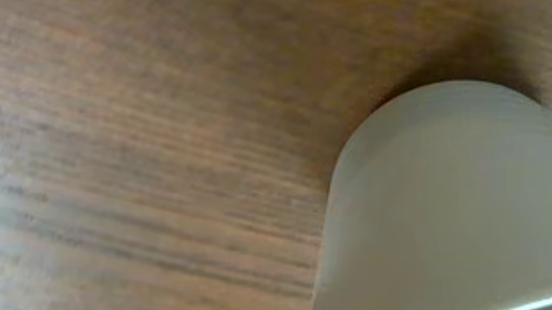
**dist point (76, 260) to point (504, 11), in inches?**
Approx. 5.0 inches

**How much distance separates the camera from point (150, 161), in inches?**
Approx. 5.9 inches

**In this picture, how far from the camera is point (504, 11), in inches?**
Approx. 5.0 inches

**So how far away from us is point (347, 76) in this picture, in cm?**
Approx. 13.6 centimeters

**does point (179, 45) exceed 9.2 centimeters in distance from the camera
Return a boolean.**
True

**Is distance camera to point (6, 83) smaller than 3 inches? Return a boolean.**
False

